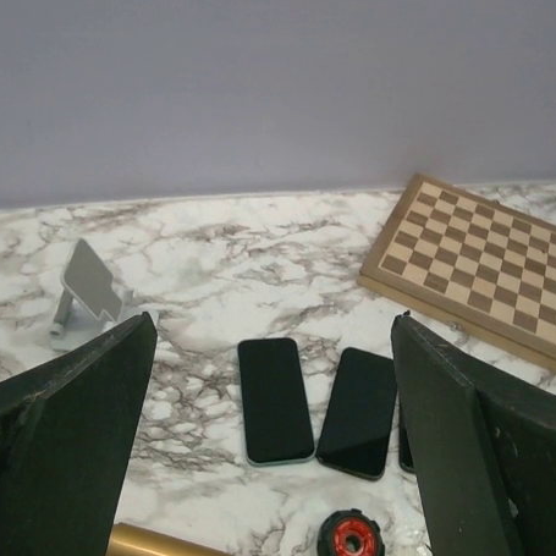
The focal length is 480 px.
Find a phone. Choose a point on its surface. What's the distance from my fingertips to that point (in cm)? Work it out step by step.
Where the fingertips would meet: pixel (272, 329), depth ≈ 14.9 cm
Phone: pixel (358, 418), depth ≈ 51.3 cm
Forward = object depth - fingertip depth = 51.3 - 14.9 = 36.4 cm
Right of the fingertips ≈ 7.7 cm
Down from the fingertips ≈ 14.2 cm
Distance = √(forward² + right² + down²) = √(36.4² + 7.7² + 14.2²) = 39.8 cm
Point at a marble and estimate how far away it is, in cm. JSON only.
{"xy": [234, 269], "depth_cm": 65.1}
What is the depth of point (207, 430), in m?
0.489
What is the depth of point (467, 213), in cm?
76.8
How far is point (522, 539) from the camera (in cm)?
7.1
